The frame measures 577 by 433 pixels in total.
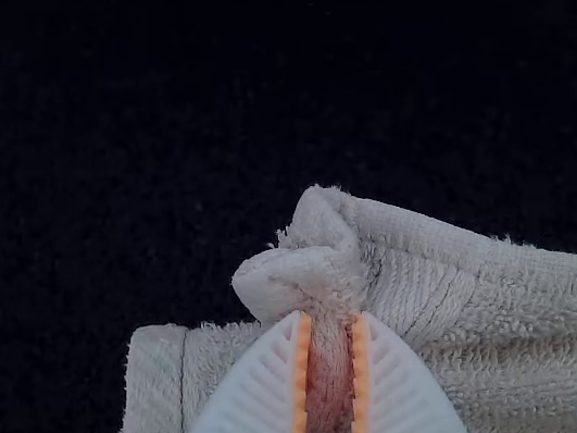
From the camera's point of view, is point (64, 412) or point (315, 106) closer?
point (64, 412)

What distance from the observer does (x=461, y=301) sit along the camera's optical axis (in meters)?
0.141

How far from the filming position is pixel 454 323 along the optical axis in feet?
0.459

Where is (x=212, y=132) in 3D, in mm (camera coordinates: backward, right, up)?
(-197, -26, 28)

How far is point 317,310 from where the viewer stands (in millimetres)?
141

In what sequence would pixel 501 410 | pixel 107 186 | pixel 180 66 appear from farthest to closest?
pixel 180 66 > pixel 107 186 > pixel 501 410

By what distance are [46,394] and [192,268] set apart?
0.061 m

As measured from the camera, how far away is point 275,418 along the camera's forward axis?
0.101 metres

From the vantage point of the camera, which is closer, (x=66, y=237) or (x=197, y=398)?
(x=197, y=398)

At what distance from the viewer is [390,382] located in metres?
0.110

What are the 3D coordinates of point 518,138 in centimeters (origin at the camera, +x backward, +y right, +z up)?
(-19.4, 7.9, 2.7)

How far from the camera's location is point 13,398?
15.4 cm

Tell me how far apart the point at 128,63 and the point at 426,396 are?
166 millimetres

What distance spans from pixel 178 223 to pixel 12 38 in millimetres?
130

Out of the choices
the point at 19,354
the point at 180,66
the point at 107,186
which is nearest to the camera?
the point at 19,354

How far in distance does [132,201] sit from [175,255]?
25mm

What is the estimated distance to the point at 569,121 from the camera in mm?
198

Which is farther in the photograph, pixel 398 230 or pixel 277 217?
pixel 277 217

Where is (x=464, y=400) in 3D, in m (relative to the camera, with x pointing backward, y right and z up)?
(-0.137, 0.043, -0.045)

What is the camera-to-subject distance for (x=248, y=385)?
0.109 m

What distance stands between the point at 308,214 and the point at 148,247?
5.4cm

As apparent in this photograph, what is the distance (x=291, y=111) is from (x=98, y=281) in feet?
0.279

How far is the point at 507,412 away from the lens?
0.134m
